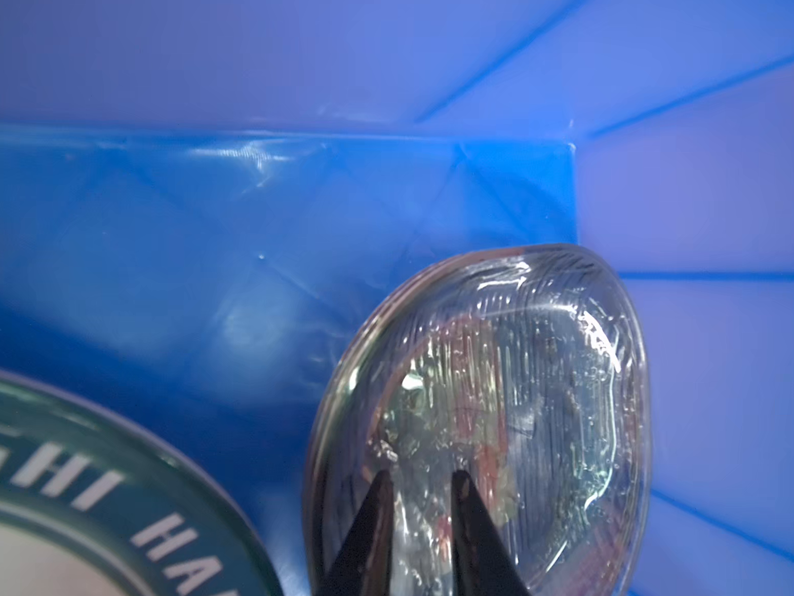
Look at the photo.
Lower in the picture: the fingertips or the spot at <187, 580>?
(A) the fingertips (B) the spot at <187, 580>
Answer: B
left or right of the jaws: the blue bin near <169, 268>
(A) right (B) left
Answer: B
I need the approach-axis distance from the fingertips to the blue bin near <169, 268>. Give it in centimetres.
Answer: 1.4 centimetres.
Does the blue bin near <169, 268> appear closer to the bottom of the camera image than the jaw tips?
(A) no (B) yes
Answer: A
